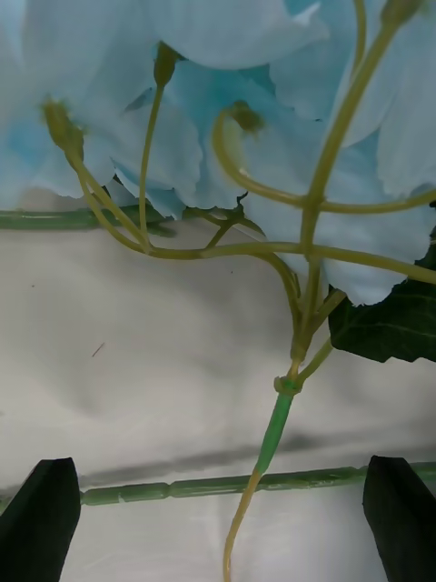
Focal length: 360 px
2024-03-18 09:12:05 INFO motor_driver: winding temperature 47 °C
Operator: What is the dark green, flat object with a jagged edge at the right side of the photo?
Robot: It is a leaf, apparently part of an artificial plant.
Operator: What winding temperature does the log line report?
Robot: The log line reports a winding temperature of 47 °C.
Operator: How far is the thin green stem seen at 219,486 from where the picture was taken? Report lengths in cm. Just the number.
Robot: 13.3
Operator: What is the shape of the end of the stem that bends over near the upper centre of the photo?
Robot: It is curved like a hook.
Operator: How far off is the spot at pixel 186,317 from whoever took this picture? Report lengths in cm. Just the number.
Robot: 11.7
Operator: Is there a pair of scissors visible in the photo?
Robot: No, there is not.
